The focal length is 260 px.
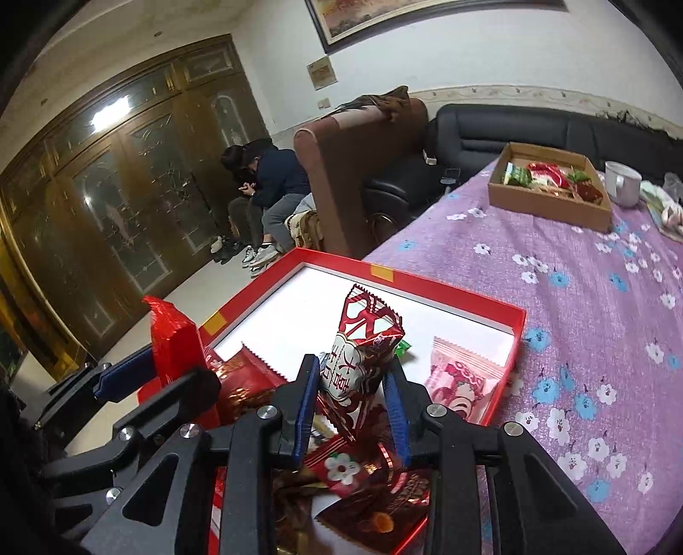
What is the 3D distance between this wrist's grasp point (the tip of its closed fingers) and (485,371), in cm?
8.7

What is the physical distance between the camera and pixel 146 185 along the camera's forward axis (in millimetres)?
1908

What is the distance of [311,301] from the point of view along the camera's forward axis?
10.71 inches

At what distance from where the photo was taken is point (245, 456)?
5.6 centimetres

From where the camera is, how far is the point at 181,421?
0.247 ft

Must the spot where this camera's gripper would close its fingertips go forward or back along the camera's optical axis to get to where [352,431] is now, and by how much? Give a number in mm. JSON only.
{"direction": "back", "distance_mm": 21}

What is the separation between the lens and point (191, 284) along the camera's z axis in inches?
92.31

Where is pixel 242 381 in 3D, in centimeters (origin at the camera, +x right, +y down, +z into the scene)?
(-6.5, 5.4, 14.8)

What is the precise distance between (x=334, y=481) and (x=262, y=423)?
0.254 feet

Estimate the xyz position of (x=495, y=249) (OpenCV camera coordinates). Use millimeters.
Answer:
(166, -50, 261)

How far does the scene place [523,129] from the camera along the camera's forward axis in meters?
0.918

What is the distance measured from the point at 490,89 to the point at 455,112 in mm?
306

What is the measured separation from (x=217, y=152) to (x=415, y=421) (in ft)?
10.312

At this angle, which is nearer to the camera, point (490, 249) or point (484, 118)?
point (490, 249)

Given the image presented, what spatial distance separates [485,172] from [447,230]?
27.5cm

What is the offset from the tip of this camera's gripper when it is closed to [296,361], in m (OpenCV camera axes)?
(-0.045, 0.021, 0.087)

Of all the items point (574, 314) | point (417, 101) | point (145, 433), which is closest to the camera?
point (145, 433)

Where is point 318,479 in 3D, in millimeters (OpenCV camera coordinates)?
(-16, 99, 115)

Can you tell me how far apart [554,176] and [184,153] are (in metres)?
3.012

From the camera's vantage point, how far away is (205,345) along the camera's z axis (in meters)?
0.249

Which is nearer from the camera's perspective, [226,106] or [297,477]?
[297,477]

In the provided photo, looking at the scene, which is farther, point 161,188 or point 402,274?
point 161,188

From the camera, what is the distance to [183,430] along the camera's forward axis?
0.061 meters

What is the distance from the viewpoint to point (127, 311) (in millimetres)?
2084

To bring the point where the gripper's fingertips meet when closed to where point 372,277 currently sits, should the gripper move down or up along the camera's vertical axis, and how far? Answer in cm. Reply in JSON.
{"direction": "up", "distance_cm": 5.3}

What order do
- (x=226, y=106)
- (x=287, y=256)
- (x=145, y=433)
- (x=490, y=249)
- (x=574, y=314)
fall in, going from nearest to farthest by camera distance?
(x=145, y=433) → (x=574, y=314) → (x=490, y=249) → (x=287, y=256) → (x=226, y=106)

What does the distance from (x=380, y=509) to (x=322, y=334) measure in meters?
0.160
